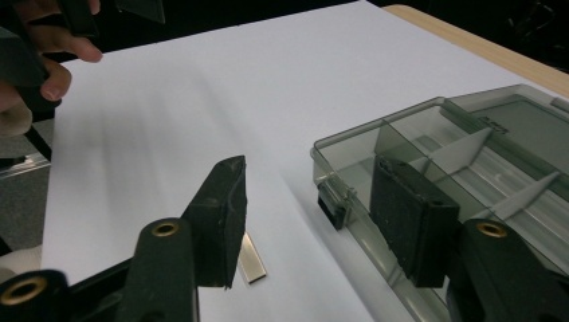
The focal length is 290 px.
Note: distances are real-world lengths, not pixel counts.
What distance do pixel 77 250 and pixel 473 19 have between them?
1572mm

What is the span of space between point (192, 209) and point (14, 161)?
1428 millimetres

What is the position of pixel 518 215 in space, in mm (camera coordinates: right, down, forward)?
(171, 40, 211)

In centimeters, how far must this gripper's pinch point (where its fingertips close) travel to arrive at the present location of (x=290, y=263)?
10.0

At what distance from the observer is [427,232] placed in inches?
2.84

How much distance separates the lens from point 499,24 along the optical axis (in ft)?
4.21

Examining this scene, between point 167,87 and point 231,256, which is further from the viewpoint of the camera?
point 167,87

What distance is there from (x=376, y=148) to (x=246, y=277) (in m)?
0.15

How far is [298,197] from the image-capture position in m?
0.23

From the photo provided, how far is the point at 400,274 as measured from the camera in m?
0.16

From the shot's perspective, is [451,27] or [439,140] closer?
[439,140]

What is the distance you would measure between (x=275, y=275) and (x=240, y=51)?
31.3 cm

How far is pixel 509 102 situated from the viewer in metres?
0.29

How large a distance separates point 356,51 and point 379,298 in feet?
1.04

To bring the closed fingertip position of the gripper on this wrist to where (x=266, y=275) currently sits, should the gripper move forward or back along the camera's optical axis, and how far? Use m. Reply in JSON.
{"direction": "forward", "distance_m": 0.074}

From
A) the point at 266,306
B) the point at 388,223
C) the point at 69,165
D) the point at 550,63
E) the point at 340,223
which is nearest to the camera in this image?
the point at 388,223

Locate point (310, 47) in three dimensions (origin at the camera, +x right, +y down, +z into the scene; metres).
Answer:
(0.037, -0.156, 0.403)

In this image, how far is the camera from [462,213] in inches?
7.31

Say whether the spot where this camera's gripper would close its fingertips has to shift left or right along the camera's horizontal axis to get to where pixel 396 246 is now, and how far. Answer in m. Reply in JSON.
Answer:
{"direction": "right", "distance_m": 0.024}

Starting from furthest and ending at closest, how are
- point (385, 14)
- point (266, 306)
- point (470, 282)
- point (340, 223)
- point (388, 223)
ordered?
point (385, 14) > point (340, 223) > point (266, 306) > point (388, 223) > point (470, 282)

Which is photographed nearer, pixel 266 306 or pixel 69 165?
pixel 266 306

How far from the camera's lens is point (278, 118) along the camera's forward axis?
0.30 metres

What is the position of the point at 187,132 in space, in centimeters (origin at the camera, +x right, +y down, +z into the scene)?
(-9.5, -2.8, 28.6)

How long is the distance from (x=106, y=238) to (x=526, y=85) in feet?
1.36

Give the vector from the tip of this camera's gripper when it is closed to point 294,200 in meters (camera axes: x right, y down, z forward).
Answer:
(-0.001, 0.025, 0.114)

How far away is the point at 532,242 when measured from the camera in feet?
0.65

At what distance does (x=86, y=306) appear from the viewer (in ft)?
0.20
